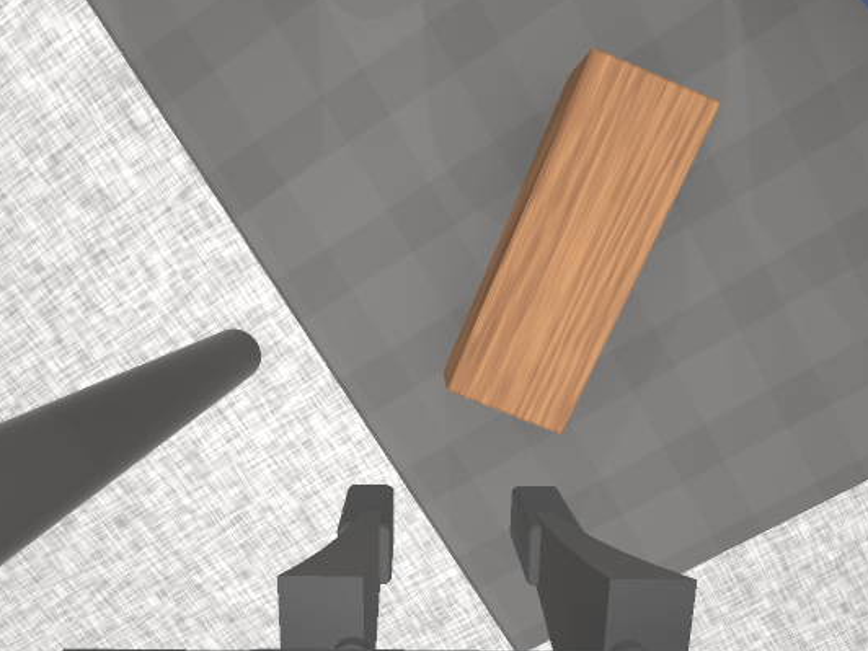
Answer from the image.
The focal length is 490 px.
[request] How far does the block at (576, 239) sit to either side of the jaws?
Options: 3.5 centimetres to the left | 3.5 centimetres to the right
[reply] 3.5 centimetres to the right
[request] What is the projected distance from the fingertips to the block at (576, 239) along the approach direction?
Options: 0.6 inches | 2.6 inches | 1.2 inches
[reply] 1.2 inches
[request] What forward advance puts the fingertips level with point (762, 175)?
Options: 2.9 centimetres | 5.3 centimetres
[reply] 5.3 centimetres
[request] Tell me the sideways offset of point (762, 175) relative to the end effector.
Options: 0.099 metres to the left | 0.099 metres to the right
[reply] 0.099 metres to the right
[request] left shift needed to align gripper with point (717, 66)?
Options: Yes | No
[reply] No
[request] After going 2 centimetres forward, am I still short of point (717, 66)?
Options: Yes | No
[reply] Yes
